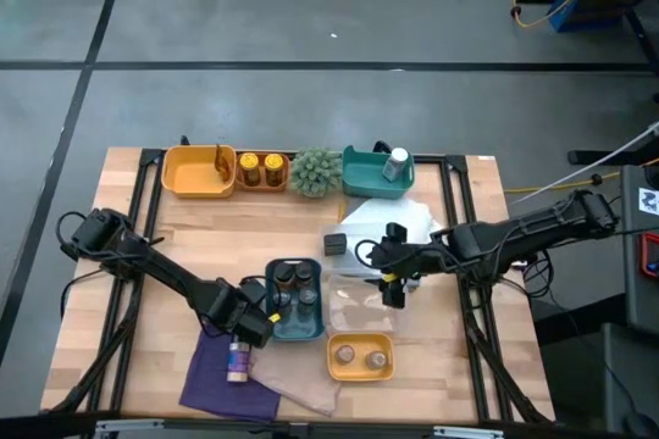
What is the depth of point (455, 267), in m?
0.693
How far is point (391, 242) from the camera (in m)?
0.841
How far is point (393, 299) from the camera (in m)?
0.789
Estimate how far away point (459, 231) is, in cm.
70.2
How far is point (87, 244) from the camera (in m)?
0.663
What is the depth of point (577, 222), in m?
0.663
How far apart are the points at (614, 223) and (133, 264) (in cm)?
86.3
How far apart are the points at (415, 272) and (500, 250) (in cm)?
31.8
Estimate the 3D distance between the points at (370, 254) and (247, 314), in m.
0.316
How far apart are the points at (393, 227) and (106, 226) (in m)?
0.568
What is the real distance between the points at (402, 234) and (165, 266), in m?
0.493
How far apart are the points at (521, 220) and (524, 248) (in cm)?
18.1
